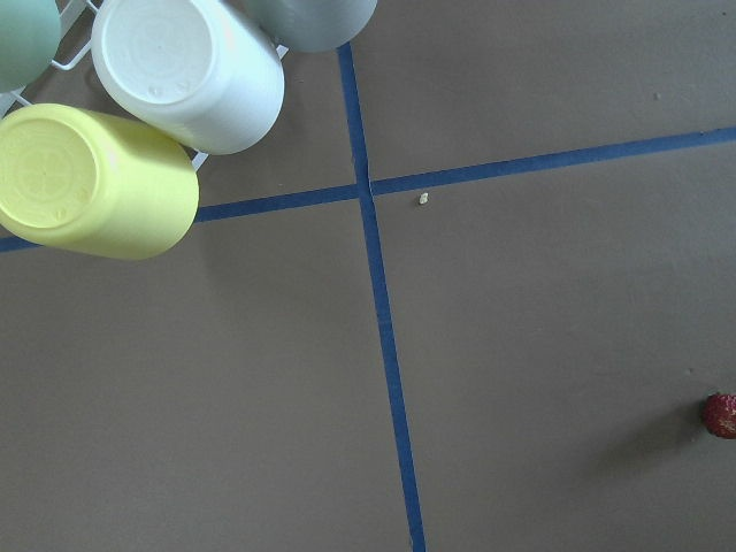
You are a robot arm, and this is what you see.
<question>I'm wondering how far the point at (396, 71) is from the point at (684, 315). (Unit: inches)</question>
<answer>about 10 in</answer>
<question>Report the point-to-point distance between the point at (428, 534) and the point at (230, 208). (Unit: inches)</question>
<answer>about 11 in</answer>
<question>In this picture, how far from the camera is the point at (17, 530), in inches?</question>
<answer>about 15 in</answer>
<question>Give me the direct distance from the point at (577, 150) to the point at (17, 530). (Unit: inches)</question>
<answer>about 19 in</answer>
